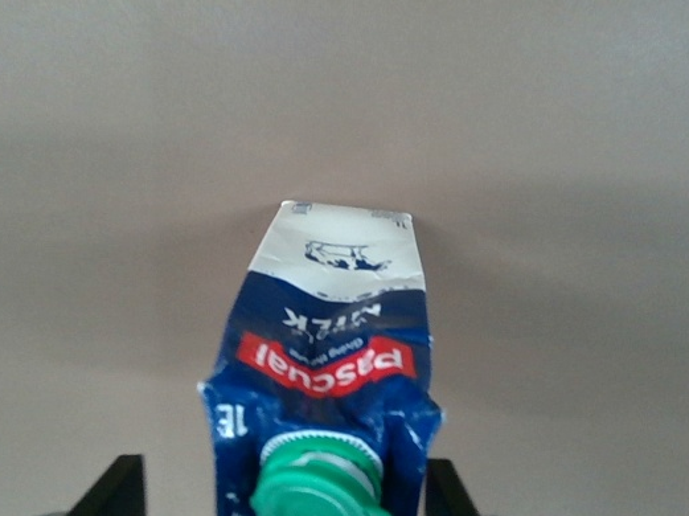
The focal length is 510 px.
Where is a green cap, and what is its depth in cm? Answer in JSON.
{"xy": [315, 500], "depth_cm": 11.5}
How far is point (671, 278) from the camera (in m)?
0.292
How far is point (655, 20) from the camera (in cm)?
24.4
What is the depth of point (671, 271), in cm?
29.1
